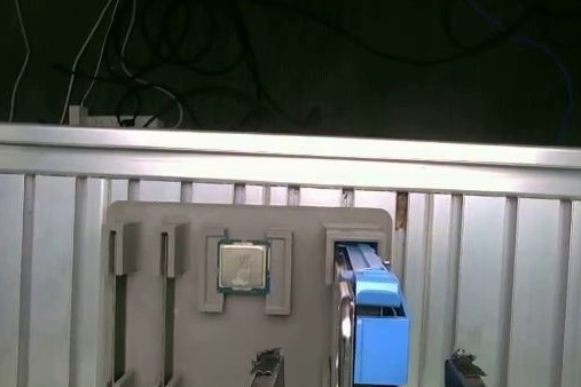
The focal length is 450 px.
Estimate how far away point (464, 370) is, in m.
0.13
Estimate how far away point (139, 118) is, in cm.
117.3
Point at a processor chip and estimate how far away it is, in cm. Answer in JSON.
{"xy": [244, 266], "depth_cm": 31.6}
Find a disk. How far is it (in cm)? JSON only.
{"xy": [370, 347], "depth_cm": 17.4}
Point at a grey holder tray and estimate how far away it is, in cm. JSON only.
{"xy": [169, 298], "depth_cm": 32.1}
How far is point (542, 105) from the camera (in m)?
1.15
